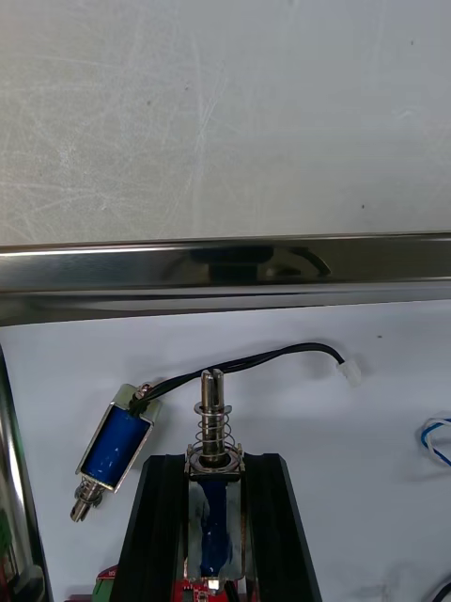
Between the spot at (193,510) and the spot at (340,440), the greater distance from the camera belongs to the spot at (340,440).
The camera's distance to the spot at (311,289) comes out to 3.7 inches.
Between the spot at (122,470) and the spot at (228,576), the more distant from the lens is the spot at (122,470).
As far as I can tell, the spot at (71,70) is 4.3 inches from the camera.
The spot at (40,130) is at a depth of 4.5 inches.
